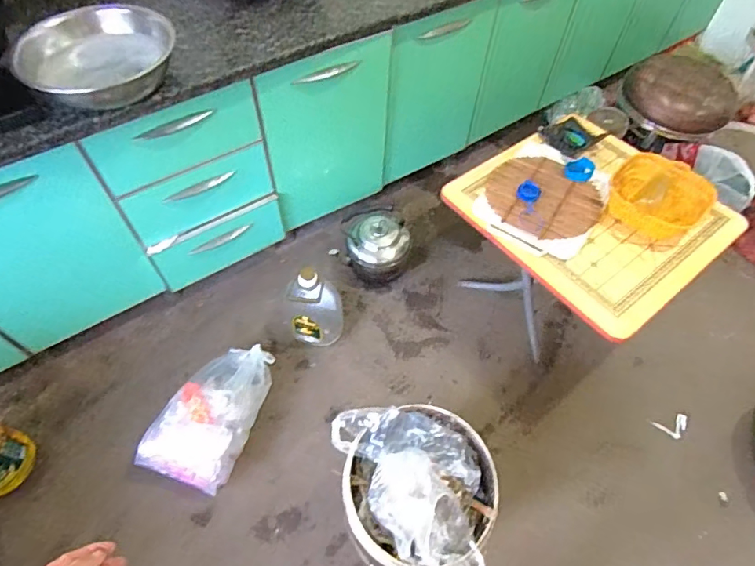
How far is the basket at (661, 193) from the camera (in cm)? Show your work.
Endpoints: (620, 166), (691, 228)
Actual size ≈ 24.5 cm
Size in pixels = √((691 − 620)² + (228 − 166)²) = 94 px
Focal length ≈ 470 px
Distance = focal length × actual size ÷ size in pixels = 470 × 24.5 ÷ 94 = 122.5 cm
